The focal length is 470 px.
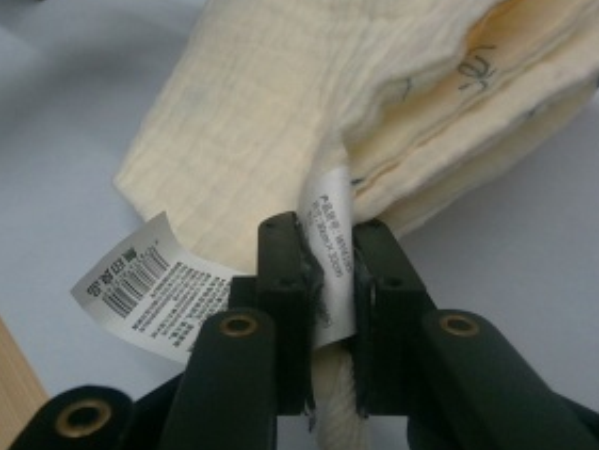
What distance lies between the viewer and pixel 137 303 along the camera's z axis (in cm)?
12.2

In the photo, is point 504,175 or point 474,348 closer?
point 474,348

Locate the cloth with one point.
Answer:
(276, 105)

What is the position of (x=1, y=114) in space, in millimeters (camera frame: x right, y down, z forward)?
(-184, -68, 275)

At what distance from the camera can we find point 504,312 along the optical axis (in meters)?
0.14

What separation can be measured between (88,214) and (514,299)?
0.599 ft

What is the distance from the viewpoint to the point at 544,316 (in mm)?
139

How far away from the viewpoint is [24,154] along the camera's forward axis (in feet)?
0.82

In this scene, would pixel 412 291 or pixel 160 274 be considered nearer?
pixel 412 291

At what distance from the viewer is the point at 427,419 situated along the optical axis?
0.07m

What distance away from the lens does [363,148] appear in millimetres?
103

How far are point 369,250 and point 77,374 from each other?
0.493 feet

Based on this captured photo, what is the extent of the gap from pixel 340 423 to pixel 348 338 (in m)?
0.01

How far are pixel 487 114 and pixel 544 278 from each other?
7.0 centimetres

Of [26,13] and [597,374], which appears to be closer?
[597,374]

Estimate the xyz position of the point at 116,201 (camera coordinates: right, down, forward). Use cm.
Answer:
(-8.6, -1.1, 21.3)

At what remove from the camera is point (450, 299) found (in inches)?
5.86

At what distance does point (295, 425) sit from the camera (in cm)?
15.1
